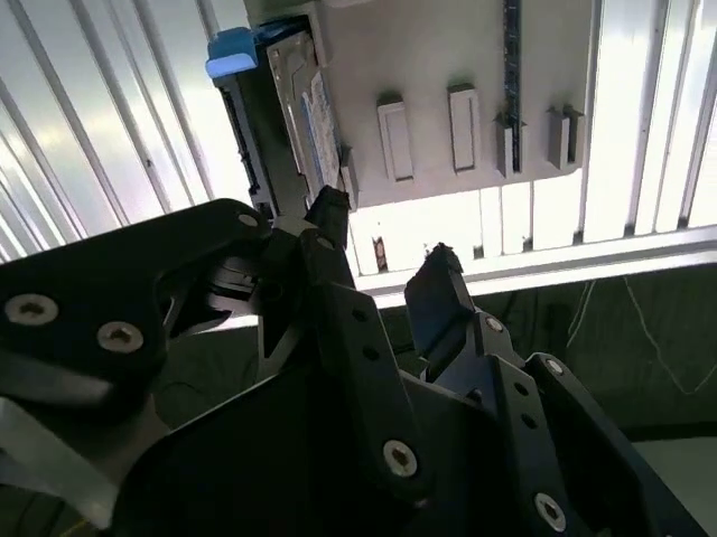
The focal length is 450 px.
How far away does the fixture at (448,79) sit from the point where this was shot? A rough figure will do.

29 centimeters.

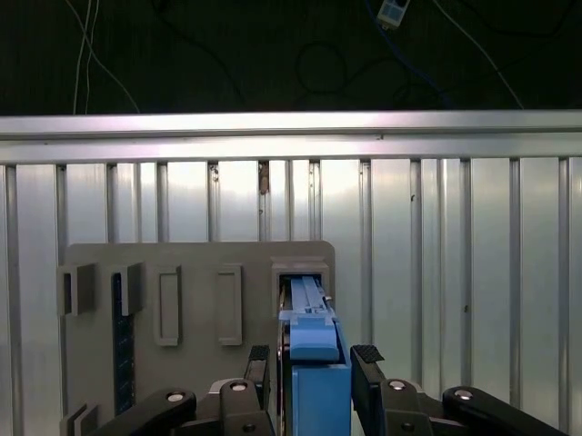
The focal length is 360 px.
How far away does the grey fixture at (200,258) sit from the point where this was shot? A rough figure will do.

27 centimeters.

